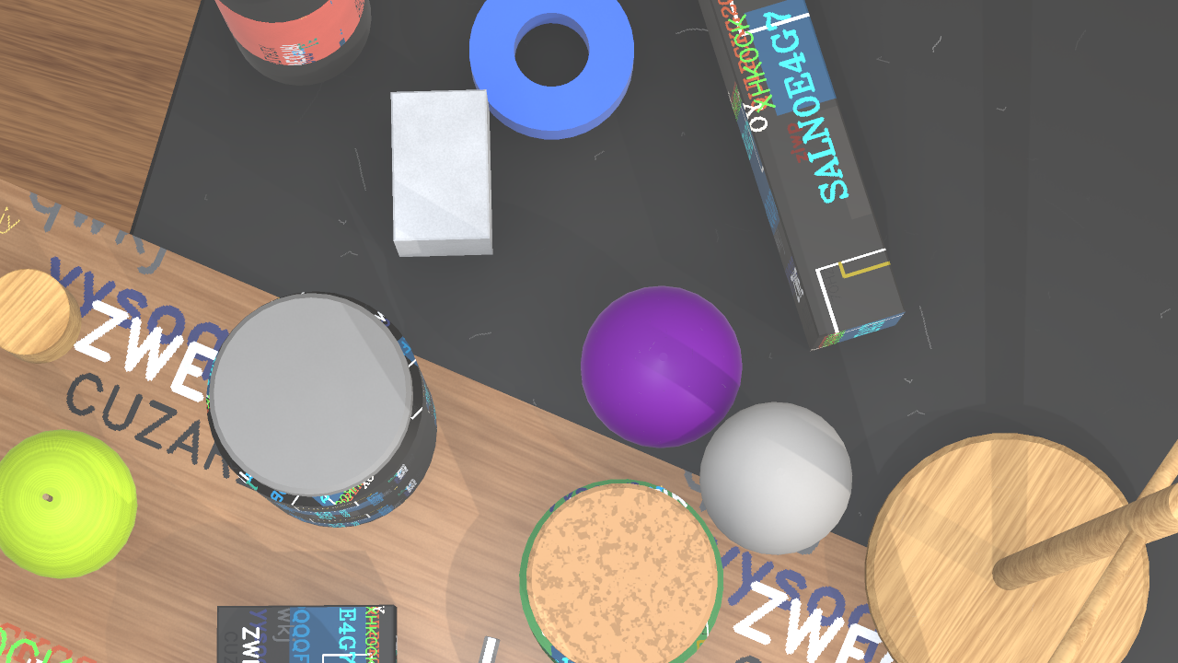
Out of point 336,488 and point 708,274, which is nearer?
point 336,488

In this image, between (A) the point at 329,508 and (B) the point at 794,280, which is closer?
(A) the point at 329,508

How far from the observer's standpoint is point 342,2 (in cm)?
121.3

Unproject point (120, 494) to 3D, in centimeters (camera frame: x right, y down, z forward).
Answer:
(-19.0, 6.6, 123.5)

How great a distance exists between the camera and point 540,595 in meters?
1.152

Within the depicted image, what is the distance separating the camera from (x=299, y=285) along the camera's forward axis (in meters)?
1.293

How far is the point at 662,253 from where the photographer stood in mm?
1295

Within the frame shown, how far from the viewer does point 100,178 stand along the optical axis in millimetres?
2240

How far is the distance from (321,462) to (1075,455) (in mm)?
329

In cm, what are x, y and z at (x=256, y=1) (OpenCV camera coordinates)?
(-12.7, -12.6, 116.3)

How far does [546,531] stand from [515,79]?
0.224 meters

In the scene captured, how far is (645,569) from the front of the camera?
1.154m

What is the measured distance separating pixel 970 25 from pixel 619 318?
21.0 cm

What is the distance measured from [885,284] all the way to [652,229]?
0.356 ft

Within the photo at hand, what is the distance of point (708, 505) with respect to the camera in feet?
4.070

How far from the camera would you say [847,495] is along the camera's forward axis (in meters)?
1.237

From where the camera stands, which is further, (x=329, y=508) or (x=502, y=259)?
(x=502, y=259)
